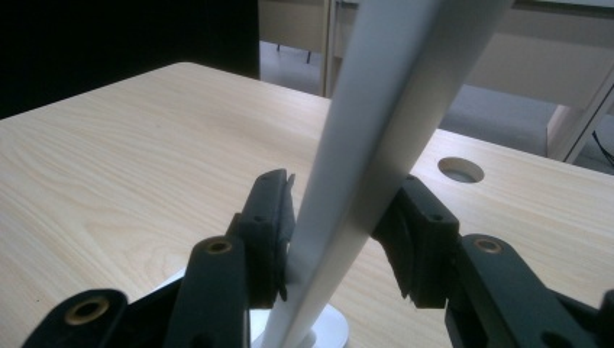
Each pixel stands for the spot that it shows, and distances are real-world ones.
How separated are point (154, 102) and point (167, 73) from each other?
12.5 cm

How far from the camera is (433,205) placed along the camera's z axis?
0.258ft

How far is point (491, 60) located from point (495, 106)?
2.697ft

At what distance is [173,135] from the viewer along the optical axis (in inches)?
15.76

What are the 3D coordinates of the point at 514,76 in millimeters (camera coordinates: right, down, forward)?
(876, -413, 1314)

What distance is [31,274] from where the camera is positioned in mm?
236

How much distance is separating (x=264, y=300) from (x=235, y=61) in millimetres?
1343

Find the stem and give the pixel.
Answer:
(375,145)

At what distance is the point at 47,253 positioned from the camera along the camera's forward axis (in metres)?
0.252

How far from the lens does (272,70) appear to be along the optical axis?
241.8 cm

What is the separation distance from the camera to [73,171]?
1.102 feet

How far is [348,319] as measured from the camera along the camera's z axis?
0.215 m

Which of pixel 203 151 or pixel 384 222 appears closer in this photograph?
pixel 384 222

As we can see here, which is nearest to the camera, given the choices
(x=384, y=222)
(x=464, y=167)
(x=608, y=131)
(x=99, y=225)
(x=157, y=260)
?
(x=384, y=222)

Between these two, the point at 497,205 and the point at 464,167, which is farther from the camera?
the point at 464,167

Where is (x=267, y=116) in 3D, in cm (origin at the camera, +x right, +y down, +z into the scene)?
(-5.6, -8.2, 44.8)

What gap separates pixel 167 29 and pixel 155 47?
71 mm

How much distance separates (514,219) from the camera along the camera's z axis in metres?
0.297
